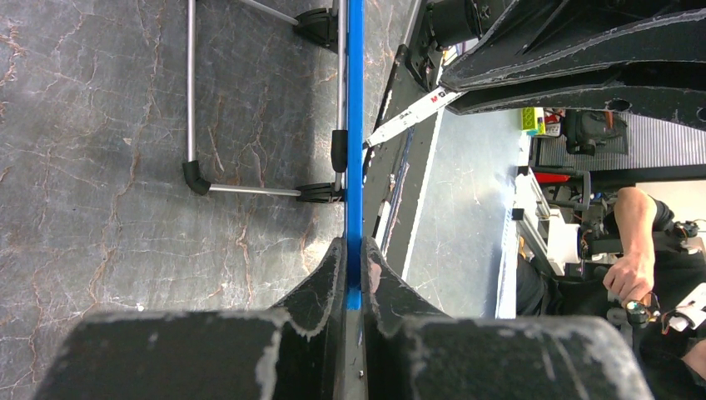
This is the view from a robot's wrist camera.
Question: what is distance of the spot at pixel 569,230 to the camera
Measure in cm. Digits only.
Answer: 100.9

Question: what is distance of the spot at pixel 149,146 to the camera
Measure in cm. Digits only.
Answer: 23.3

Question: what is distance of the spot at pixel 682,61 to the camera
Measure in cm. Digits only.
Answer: 14.4

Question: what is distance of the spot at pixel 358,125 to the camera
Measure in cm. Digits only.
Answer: 13.9

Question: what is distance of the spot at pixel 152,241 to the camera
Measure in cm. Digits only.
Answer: 23.3

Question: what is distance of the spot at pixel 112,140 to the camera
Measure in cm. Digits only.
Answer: 21.7

